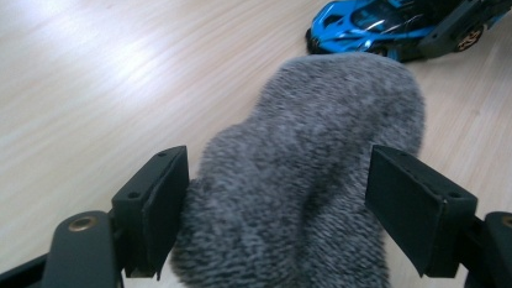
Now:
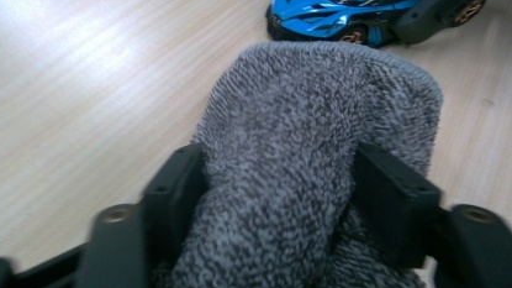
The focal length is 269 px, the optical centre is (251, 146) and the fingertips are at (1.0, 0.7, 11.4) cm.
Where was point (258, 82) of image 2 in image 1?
[300, 85]
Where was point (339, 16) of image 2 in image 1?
[365, 41]
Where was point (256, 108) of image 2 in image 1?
[300, 103]
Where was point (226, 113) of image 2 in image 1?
[276, 107]
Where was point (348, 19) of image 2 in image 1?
[371, 43]
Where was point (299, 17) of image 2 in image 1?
[333, 40]
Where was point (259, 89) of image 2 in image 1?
[301, 90]
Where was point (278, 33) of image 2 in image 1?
[316, 52]
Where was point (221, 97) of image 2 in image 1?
[271, 96]
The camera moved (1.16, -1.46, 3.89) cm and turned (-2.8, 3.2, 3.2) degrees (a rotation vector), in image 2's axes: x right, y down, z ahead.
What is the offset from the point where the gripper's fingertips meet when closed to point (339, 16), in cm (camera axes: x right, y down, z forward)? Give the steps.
In image 1: (365, 41)
Lens distortion: small
With the camera's turn undone = (365, 41) rotated by (2.8, -3.2, -3.2) degrees = (344, 22)
Shift in y = 22 - 16 = 6 px, too small to triangulate
Estimated depth ≈ 14.8 cm
Right of the camera = (x - centre x) * depth / focal length = (339 - 251) * 14.8 / 269 = 4.8 cm
Down from the camera = (y - centre y) * depth / focal length = (16 - 146) * 14.8 / 269 = -7.2 cm
From the fingertips = (right, down, depth) - fingertips = (4.8, -7.2, 14.8) - (1.0, 0.7, 11.4) = (3.8, -7.9, 3.4) cm
Between the fingers? no
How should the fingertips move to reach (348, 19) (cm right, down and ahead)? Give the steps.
In image 1: (371, 43)
Lens distortion: small
With the camera's turn undone = (371, 43) rotated by (2.8, -3.2, -3.2) degrees = (349, 24)
Shift in y = 24 - 19 = 5 px, too small to triangulate
Estimated depth ≈ 14.7 cm
Right of the camera = (x - centre x) * depth / focal length = (348 - 251) * 14.7 / 269 = 5.3 cm
Down from the camera = (y - centre y) * depth / focal length = (19 - 146) * 14.7 / 269 = -6.9 cm
From the fingertips = (right, down, depth) - fingertips = (5.3, -6.9, 14.7) - (1.0, 0.7, 11.4) = (4.3, -7.6, 3.3) cm
Between the fingers? no
